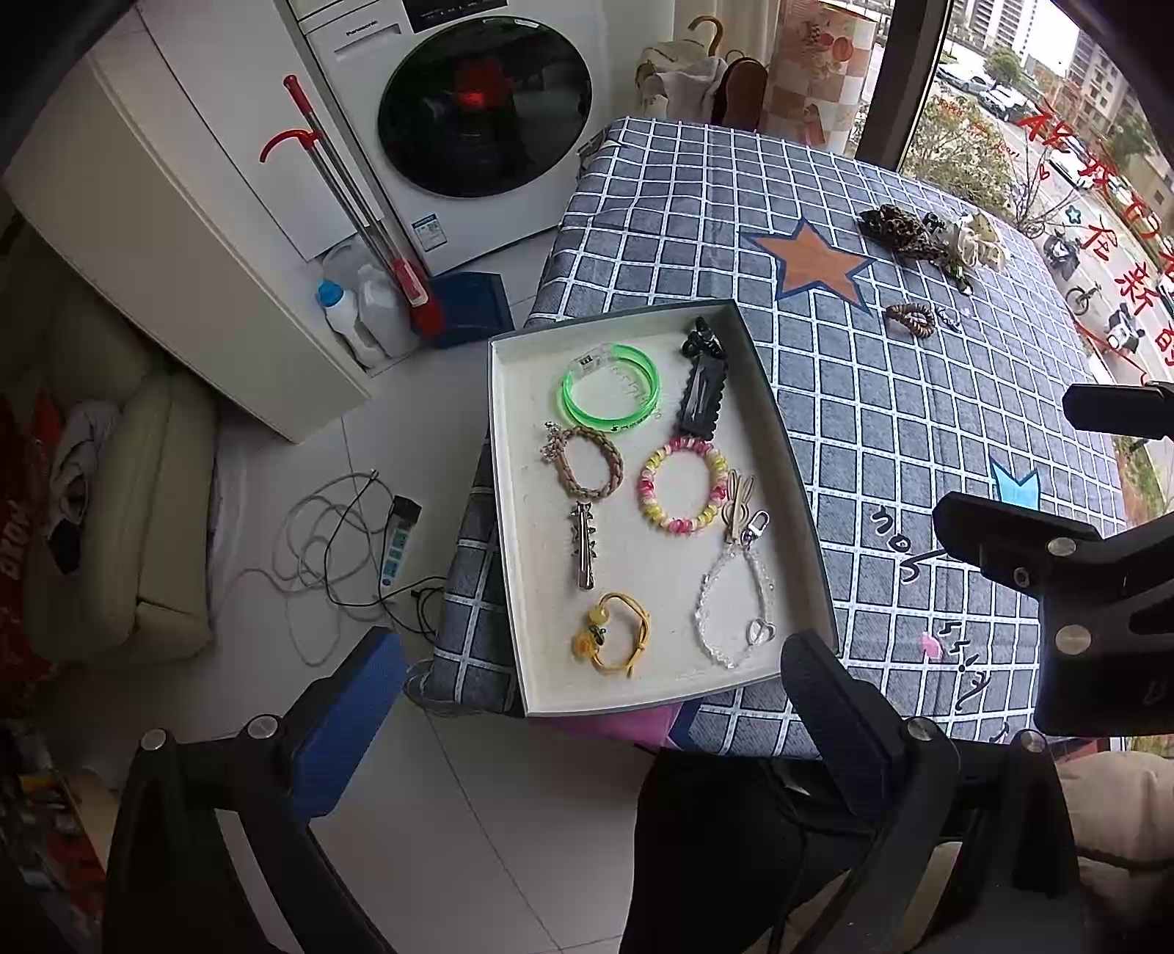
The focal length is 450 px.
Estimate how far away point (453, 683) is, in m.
0.307
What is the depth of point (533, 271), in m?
1.156
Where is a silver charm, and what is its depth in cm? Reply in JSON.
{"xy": [585, 525], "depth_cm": 32.5}
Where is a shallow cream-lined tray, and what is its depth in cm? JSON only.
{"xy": [642, 561], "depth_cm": 31.9}
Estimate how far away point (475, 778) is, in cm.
78.1
